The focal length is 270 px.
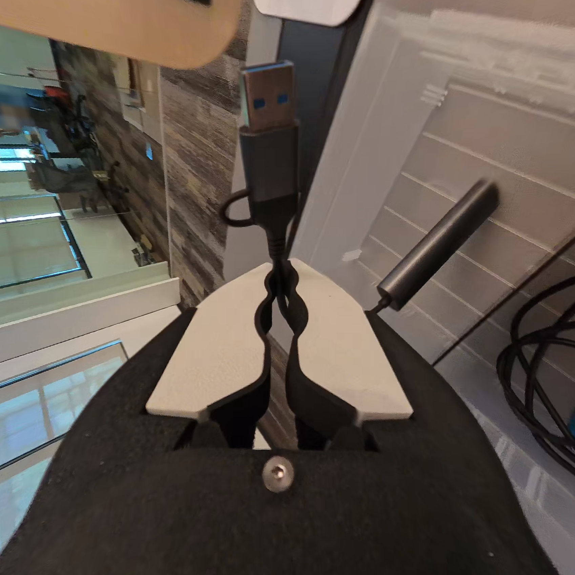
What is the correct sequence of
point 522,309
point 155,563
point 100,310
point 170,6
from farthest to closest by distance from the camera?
point 100,310
point 522,309
point 170,6
point 155,563

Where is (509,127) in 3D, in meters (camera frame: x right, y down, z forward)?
(0.156, -0.114, 0.194)

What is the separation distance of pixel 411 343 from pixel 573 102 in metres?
0.217

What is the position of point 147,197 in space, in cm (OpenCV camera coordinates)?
(-166.8, -108.5, 318.9)

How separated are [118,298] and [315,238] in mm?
3105

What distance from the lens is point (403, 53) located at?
163 mm

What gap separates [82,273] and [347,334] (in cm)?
439.8

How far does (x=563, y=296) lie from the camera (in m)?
0.200

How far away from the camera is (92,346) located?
2742 mm

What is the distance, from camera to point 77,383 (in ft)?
8.228

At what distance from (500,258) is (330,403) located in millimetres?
226

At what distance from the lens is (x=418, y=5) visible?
0.210m

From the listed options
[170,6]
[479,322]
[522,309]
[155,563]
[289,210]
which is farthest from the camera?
[479,322]

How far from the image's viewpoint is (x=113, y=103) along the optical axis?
316.0 centimetres

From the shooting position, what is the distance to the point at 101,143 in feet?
13.651

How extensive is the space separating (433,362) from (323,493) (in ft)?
0.913

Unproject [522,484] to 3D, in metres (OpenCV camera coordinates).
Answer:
(0.158, 0.132, 0.191)

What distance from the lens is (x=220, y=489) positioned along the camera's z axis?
48mm

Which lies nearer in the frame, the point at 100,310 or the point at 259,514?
the point at 259,514

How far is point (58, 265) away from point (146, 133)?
7.385ft

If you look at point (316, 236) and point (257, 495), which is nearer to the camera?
point (257, 495)

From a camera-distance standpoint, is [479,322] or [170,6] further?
[479,322]

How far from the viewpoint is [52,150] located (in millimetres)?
4028
